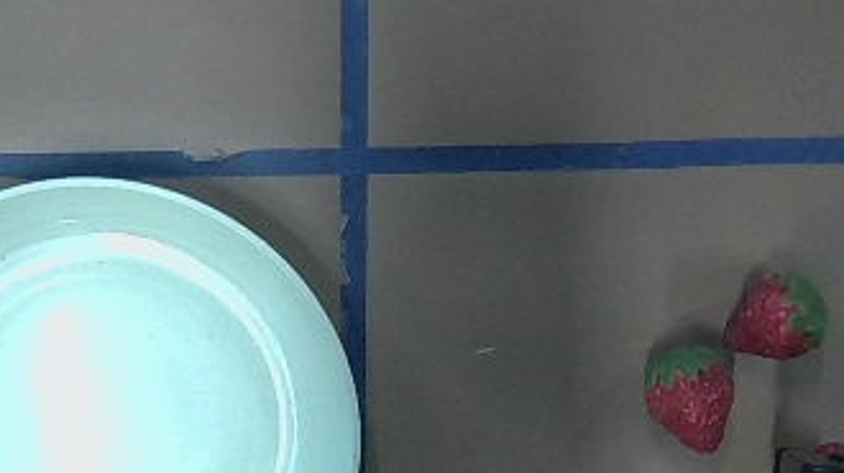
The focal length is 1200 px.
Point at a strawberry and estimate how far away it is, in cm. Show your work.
Location: (689, 384)
Edge pixels: (689, 346), (689, 446)
Size in pixels = 446 - 346 = 100 px
True size ≈ 3.7 cm
Depth = focal length * true size / size in pixels = 1200 * 3.7 / 100 = 44.4 cm
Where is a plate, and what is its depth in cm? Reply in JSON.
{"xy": [98, 433], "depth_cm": 46.7}
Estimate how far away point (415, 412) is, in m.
0.472
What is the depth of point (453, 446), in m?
0.475
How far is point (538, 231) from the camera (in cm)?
45.5
